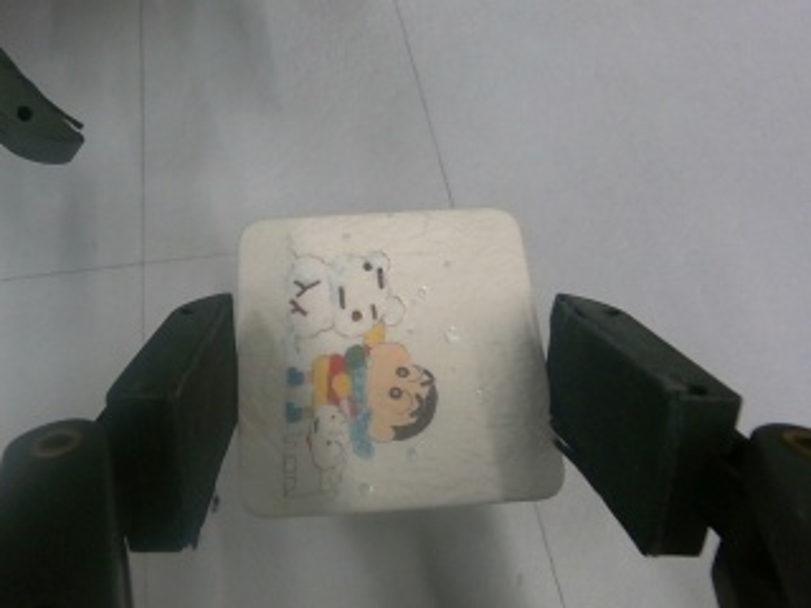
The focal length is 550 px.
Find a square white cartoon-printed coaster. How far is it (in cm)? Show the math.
Location: (394, 399)
Opposite edges: (243, 370), (541, 353)
Apparent size = √((541 − 243)² + (370 − 353)²) = 298 px
Actual size ≈ 4.8 cm
Distance = focal length × actual size ÷ apparent size = 550 × 4.8 ÷ 298 = 8.9 cm
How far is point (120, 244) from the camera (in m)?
0.160
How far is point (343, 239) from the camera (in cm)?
9.5
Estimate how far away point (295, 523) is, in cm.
13.0
